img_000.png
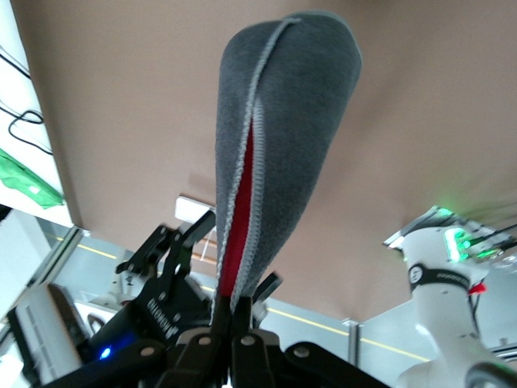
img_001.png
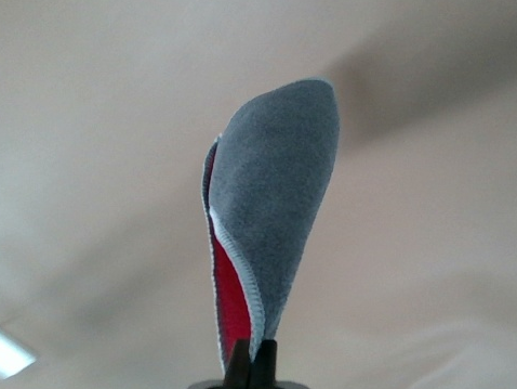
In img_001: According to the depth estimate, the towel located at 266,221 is 16.3 cm from the camera.
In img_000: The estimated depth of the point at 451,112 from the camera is 55.4 cm.
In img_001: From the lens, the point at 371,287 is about 59.9 cm away.
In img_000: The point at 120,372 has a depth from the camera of 9.8 cm.
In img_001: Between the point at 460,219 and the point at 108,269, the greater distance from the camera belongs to the point at 108,269.
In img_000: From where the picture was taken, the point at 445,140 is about 59.5 cm away.
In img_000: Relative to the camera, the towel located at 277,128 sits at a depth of 16.9 cm.
